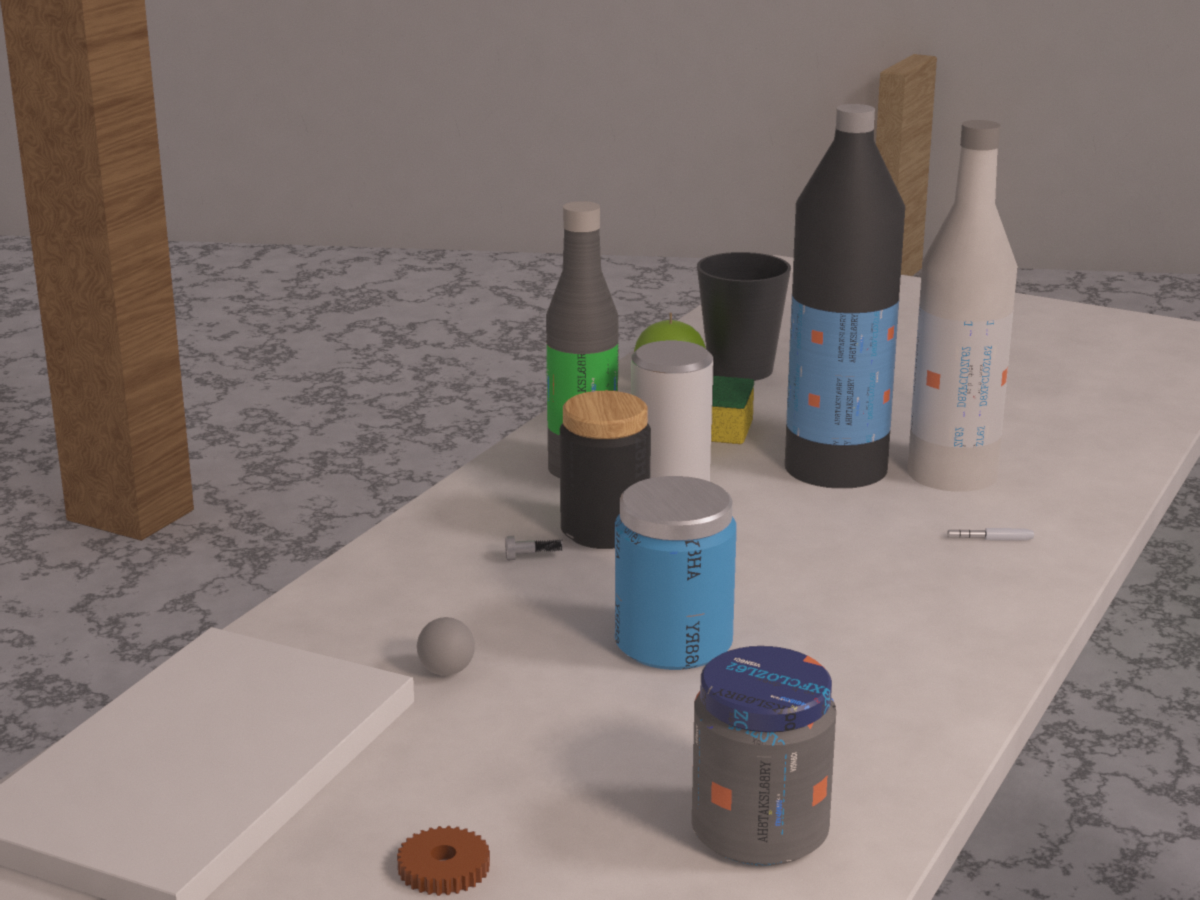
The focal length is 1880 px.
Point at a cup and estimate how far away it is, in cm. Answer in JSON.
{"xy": [742, 311], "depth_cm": 175.1}
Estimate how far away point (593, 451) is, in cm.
142.6
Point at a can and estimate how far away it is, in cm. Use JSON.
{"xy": [676, 405], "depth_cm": 149.9}
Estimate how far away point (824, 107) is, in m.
4.551
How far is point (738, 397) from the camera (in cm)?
164.7
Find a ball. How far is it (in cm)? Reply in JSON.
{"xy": [445, 646], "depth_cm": 126.6}
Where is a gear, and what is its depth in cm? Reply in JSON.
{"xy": [455, 865], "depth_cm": 107.4}
